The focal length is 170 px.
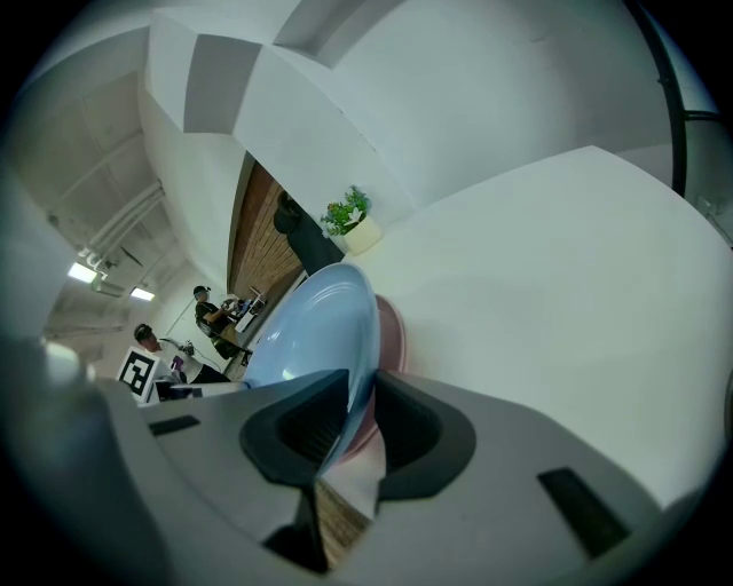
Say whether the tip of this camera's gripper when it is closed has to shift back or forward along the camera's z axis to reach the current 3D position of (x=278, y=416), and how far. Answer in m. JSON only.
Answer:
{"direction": "back", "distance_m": 0.052}

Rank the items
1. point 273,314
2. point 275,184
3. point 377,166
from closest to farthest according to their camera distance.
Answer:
point 377,166
point 275,184
point 273,314

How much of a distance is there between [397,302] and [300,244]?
33.81 inches

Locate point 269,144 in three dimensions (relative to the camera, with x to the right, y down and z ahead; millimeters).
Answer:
(-352, -530, 483)

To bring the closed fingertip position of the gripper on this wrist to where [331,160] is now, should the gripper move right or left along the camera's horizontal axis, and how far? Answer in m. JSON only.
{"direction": "left", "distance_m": 0.099}

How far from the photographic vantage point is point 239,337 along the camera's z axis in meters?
1.237

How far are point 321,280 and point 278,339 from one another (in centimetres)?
11.8

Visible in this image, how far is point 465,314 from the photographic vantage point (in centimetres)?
17.9

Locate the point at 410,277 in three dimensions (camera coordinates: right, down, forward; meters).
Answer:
(0.077, -0.019, 0.292)

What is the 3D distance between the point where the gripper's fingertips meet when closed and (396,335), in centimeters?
8.5

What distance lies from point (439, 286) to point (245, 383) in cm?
29.9

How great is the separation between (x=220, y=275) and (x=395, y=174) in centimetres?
371.2

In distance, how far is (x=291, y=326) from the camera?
0.781 feet

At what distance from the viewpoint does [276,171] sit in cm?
57.2

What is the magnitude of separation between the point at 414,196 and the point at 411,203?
0.022 meters

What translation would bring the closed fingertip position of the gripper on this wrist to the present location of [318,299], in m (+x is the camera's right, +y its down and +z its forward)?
(-0.052, -0.040, 0.108)

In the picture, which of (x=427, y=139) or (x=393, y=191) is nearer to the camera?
(x=427, y=139)

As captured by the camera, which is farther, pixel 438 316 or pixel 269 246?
pixel 269 246

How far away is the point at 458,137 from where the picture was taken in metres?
0.311

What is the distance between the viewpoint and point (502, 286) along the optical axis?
166 mm

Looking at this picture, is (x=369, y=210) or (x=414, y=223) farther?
(x=369, y=210)

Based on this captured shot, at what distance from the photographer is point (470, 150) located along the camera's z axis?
32.0 centimetres

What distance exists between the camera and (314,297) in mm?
222

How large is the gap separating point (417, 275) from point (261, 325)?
118.8 cm

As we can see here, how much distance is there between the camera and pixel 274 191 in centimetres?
91.8

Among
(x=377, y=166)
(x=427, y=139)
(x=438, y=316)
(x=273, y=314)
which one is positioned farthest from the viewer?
(x=273, y=314)

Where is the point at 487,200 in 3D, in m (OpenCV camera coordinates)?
(0.243, -0.176, 0.285)
